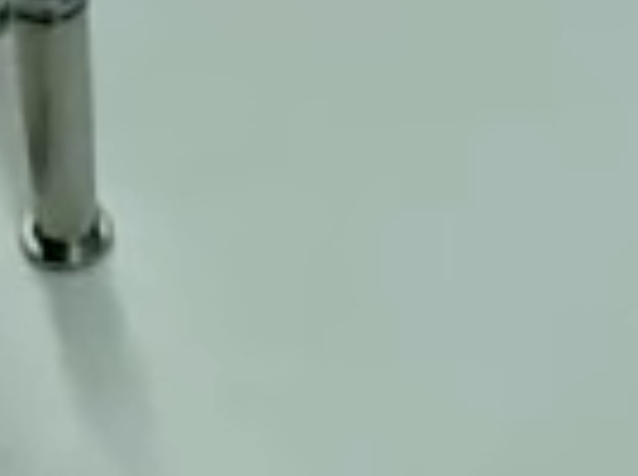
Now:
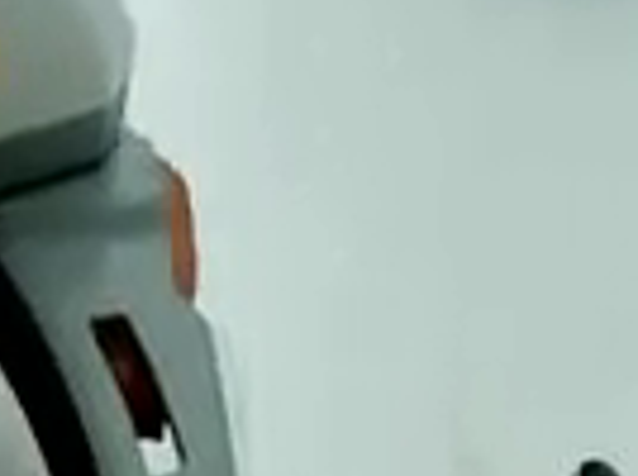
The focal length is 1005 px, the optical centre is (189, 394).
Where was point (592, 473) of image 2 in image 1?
out of view
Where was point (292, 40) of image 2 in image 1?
out of view
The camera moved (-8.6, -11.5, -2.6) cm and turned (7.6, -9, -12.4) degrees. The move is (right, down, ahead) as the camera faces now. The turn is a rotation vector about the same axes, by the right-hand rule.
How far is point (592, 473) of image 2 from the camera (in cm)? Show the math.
Same point in image 1: out of view, so can't triangulate
Depth by eye ≈ 22.0 cm
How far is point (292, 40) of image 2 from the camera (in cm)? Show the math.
Same point in image 1: out of view, so can't triangulate
Depth by eye ≈ 43.4 cm
